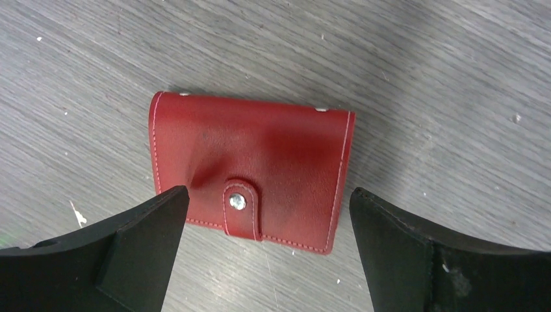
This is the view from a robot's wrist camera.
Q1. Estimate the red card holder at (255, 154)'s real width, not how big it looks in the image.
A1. roughly 102 mm

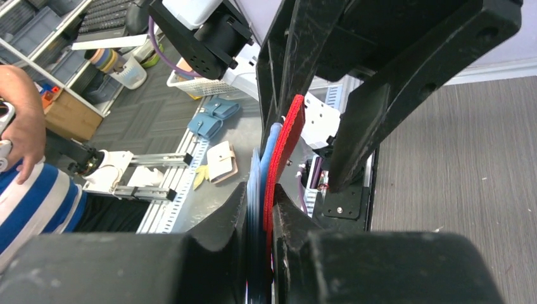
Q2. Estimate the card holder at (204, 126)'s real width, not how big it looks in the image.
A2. roughly 72 mm

